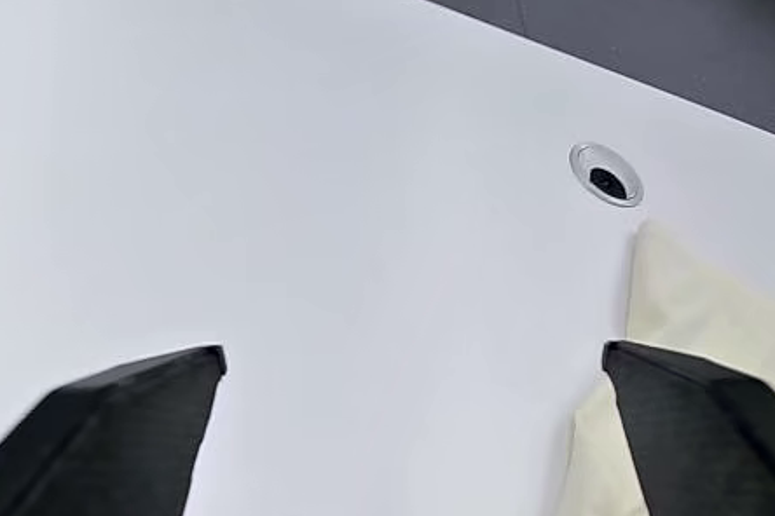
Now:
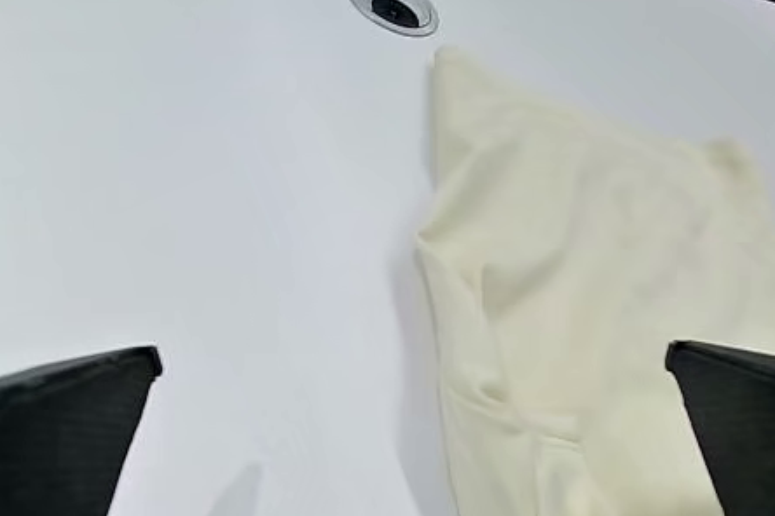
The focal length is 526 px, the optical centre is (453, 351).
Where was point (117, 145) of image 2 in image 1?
[383, 268]
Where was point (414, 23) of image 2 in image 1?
[622, 194]
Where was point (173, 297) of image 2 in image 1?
[398, 407]
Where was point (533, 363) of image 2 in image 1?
out of view
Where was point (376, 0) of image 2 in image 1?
[593, 171]
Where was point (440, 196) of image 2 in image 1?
hidden
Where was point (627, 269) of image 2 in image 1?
out of view
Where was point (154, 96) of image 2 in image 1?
[416, 232]
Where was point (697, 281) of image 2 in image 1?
out of view
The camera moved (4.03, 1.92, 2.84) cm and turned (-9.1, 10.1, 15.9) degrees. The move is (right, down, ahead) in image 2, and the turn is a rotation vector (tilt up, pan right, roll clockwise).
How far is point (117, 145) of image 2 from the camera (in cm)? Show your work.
In image 1: (383, 268)
Lens distortion: small
Without the rotation = (383, 268) rotated by (9.1, -10.1, -15.9) degrees = (248, 213)
Disparity in x = 248 - 117 = 131 px
Pixels from centre = 248 - 453 = -205 px
Depth = (focal length * move right - pixels from centre * move ahead) / disparity = (526 * 4.03 - (-205) * 2.84) / 131 = (2119.78 - (-582.2)) / 131 = 2701.98 / 131 = 20.6 cm
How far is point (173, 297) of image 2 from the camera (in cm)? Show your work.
In image 1: (398, 407)
Lens distortion: small
Without the rotation = (398, 407) rotated by (9.1, -10.1, -15.9) degrees = (310, 351)
Disparity in x = 310 - 173 = 137 px
Pixels from centre = 310 - 453 = -143 px
Depth = (focal length * move right - pixels from centre * move ahead) / disparity = (526 * 4.03 - (-143) * 2.84) / 137 = (2119.78 - (-406.12)) / 137 = 2525.9 / 137 = 18.4 cm
